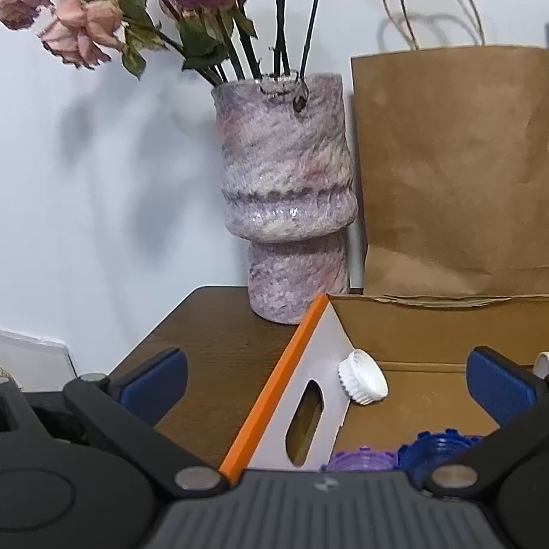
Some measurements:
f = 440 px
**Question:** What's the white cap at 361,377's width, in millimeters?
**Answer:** 30 millimeters

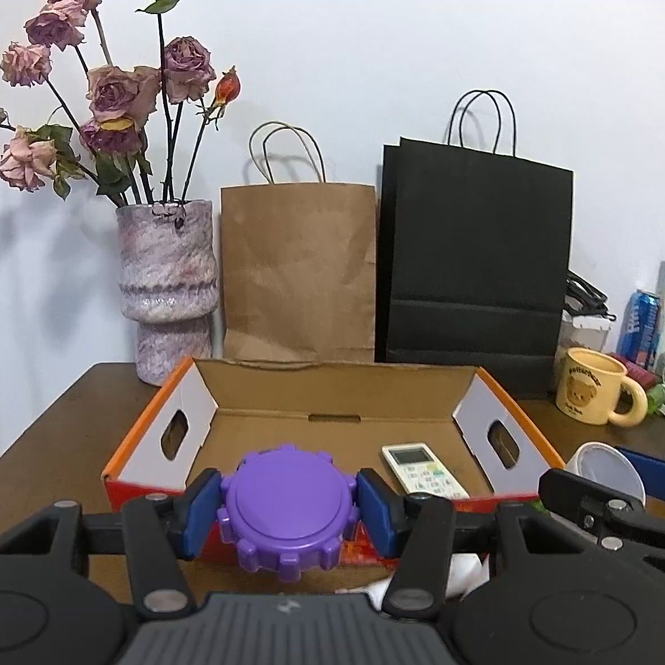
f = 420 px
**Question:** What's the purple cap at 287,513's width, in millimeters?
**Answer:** 47 millimeters

